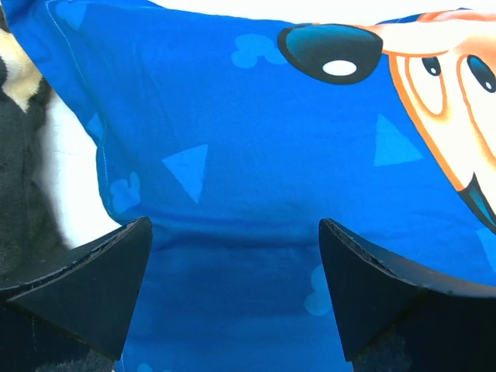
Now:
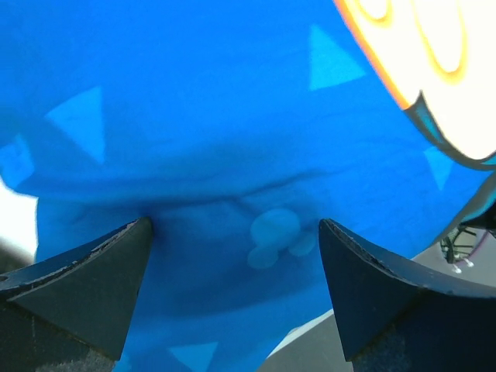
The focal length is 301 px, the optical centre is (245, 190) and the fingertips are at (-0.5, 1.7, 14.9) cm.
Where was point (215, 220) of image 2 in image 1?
[281, 263]
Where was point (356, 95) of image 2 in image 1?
[413, 175]
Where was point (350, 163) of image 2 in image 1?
[404, 233]
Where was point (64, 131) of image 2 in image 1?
[172, 173]
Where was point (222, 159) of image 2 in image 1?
[293, 214]
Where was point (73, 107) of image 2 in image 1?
[184, 156]
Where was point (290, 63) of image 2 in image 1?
[357, 144]
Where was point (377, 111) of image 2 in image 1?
[433, 190]
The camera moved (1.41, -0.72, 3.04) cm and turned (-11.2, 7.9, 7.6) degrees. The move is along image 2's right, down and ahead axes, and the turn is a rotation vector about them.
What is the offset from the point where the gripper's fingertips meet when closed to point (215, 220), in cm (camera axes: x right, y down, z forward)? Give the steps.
In image 1: (281, 263)
Lens distortion: small
With the camera's turn undone = (281, 263) rotated by (11.2, -7.9, -7.6) degrees = (244, 200)
Disparity in x = 244 - 215 = 29 px
Pixels from centre = 244 - 245 = -1 px
Depth = (focal length * move right - pixels from centre * move ahead) / disparity = (301 * 1.41 - (-1) * 3.04) / 29 = (424.41 - (-3.04)) / 29 = 427.45 / 29 = 14.7 cm
Right of the camera = (x - centre x) * depth / focal length = (215 - 245) * 14.7 / 301 = -1.5 cm
Down from the camera = (y - centre y) * depth / focal length = (220 - 190) * 14.7 / 301 = 1.5 cm
Offset = (right, down, depth) - fingertips = (-1.5, 1.5, 14.7) - (-0.5, 1.7, 14.9) = (-1.0, -0.2, -0.2) cm
Between the fingers? yes
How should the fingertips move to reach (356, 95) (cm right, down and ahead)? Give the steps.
In image 1: (413, 175)
Lens distortion: small
With the camera's turn undone = (413, 175) rotated by (11.2, -7.9, -7.6) degrees = (360, 99)
Disparity in x = 360 - 356 = 4 px, too small to triangulate
Depth ≈ 15.7 cm
Right of the camera = (x - centre x) * depth / focal length = (356 - 245) * 15.7 / 301 = 5.8 cm
Down from the camera = (y - centre y) * depth / focal length = (95 - 190) * 15.7 / 301 = -5.0 cm
Offset = (right, down, depth) - fingertips = (5.8, -5.0, 15.7) - (-0.5, 1.7, 14.9) = (6.3, -6.7, 0.8) cm
Between the fingers? no
